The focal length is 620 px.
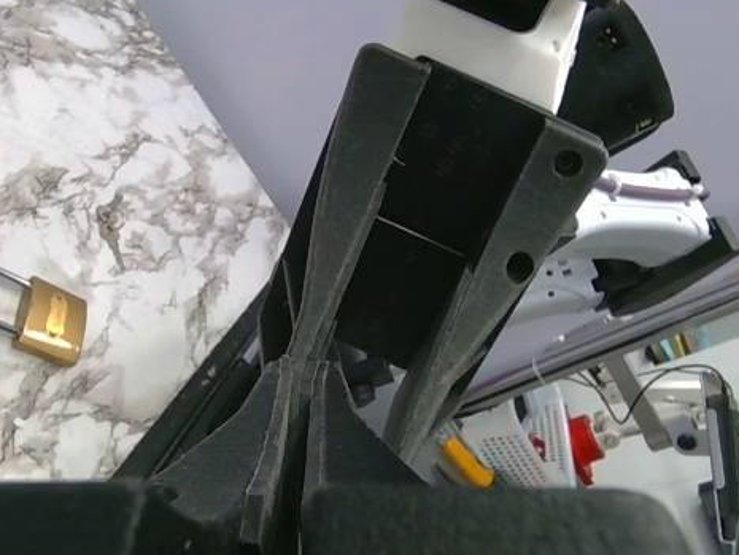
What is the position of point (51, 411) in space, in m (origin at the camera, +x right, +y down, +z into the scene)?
(-0.220, 0.092, 0.413)

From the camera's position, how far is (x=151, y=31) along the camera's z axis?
2.475 feet

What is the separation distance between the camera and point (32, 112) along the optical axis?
0.524m

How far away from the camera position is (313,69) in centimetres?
77.6

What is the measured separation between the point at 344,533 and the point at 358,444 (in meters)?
0.058

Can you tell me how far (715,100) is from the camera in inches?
28.04

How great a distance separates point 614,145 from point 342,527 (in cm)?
27.0

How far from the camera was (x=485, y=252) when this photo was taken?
182 mm

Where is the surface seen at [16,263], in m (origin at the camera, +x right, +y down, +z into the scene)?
(-0.259, -0.011, 0.442)

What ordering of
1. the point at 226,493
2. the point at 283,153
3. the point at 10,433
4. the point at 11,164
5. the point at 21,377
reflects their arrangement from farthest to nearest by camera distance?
the point at 283,153 > the point at 11,164 > the point at 21,377 > the point at 10,433 > the point at 226,493

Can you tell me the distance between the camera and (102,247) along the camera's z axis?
0.523 metres

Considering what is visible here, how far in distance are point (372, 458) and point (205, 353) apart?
520 mm

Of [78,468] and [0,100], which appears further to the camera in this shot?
[0,100]

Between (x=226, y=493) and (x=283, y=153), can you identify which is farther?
(x=283, y=153)

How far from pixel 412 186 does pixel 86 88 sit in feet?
1.696

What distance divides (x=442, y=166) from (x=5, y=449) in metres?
0.339

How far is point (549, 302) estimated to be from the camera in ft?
1.780

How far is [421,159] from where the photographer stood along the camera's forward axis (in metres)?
0.199

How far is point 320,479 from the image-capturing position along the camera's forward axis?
77 mm

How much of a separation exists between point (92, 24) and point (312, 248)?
0.612 meters

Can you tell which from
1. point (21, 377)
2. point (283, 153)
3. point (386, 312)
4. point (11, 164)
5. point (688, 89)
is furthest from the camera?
point (283, 153)

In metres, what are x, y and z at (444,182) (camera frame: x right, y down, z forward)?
(0.023, -0.030, 0.200)
